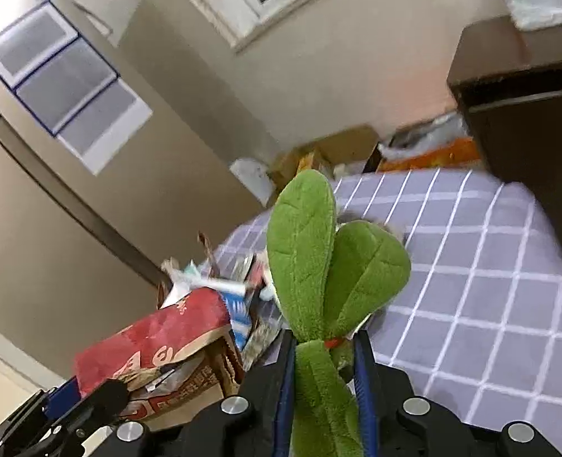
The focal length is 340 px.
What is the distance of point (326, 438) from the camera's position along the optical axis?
0.087m

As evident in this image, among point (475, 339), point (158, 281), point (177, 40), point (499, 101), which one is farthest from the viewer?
point (177, 40)

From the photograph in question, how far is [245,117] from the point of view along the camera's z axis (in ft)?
5.156

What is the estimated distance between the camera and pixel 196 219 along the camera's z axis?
1.140 m

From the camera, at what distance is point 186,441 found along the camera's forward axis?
0.204ft

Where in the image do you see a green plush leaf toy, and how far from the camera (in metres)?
(325, 301), 0.111 metres

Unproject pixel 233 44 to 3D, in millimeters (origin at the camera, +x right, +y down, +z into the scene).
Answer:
(-210, -731, 1227)

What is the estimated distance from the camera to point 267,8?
1176 mm

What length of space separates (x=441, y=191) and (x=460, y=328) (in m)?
0.140

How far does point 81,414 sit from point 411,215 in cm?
29.3

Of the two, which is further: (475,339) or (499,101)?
(499,101)

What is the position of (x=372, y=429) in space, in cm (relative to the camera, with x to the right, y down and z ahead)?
(2.0, 4.5, 6.6)

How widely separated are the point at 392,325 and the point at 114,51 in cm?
120.8

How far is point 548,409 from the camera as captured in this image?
11.7cm

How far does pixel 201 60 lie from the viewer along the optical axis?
4.580 feet

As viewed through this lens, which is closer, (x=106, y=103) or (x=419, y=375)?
(x=419, y=375)

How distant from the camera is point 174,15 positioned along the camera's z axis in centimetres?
123.7

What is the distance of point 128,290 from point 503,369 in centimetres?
100.6
